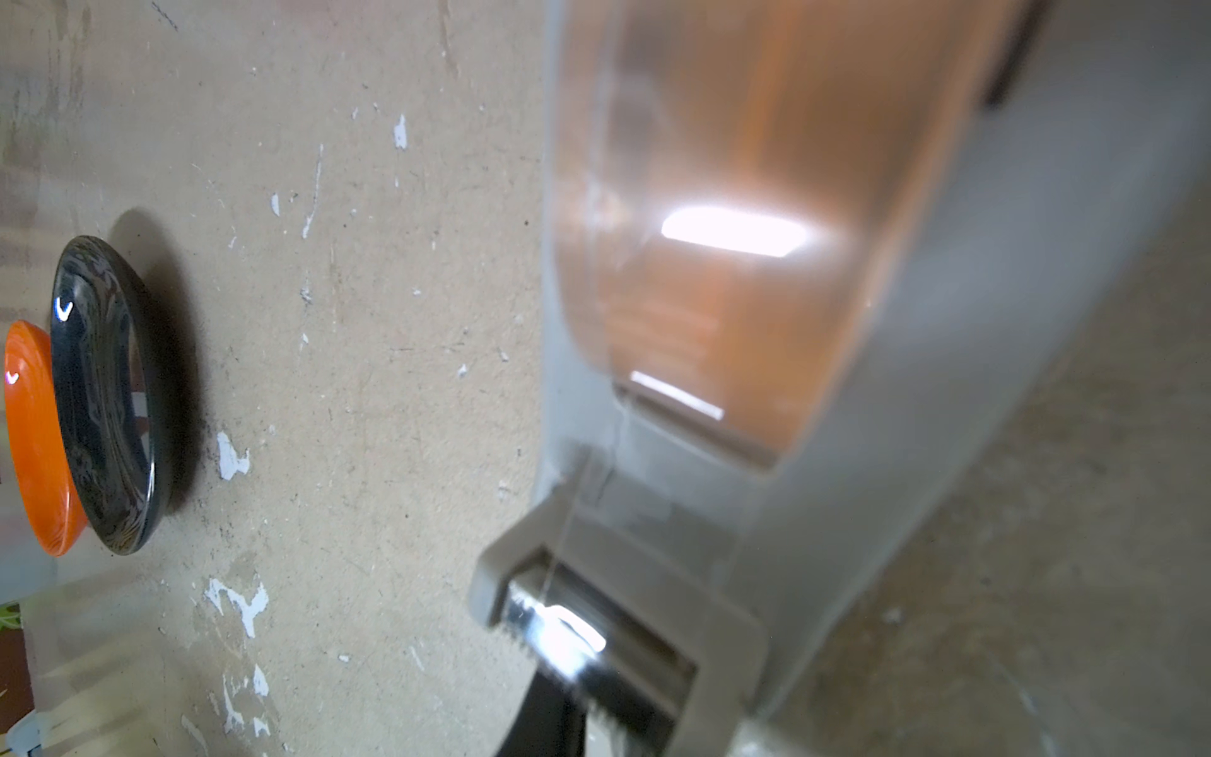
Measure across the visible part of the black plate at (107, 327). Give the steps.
Actual size ≈ 14.2 cm
Edges: (101, 239), (125, 554)
Apparent size = √((125 − 101)² + (554 − 239)²) = 316 px
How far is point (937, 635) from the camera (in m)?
0.07
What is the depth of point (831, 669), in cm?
7.9
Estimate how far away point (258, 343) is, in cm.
17.1
